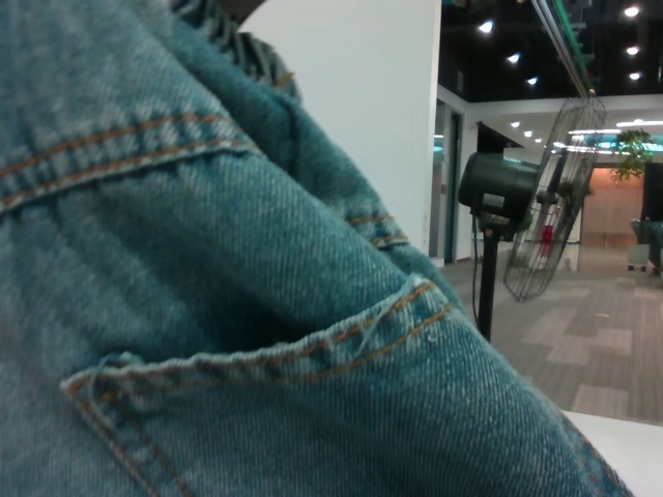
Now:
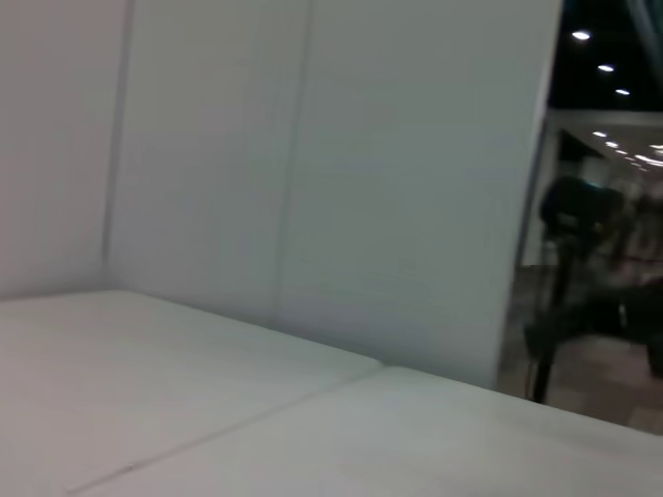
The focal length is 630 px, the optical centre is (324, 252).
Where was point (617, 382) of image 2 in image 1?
[558, 364]
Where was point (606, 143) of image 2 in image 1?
[523, 133]
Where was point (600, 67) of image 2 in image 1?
[507, 59]
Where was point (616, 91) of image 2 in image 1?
[525, 81]
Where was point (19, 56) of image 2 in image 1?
out of view
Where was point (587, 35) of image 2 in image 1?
[491, 27]
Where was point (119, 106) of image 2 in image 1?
out of view
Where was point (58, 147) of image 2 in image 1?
out of view
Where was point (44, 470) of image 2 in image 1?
out of view
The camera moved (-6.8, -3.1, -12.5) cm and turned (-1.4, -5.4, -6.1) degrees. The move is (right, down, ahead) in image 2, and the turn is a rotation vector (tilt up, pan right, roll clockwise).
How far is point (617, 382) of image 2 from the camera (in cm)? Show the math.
Match in image 1: (558, 364)
Lens distortion: small
With the camera's turn undone = (558, 364) rotated by (1.4, 5.4, 6.1) degrees = (614, 381)
Shift in x = 614 - 617 = -3 px, too small to triangulate
Estimated depth ≈ 309.5 cm
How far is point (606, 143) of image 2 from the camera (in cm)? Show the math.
Match in image 1: (523, 133)
Lens distortion: small
With the camera's turn undone = (523, 133) rotated by (1.4, 5.4, 6.1) degrees = (605, 138)
Shift in y = 138 - 143 = -5 px, too small to triangulate
Estimated depth ≈ 496.6 cm
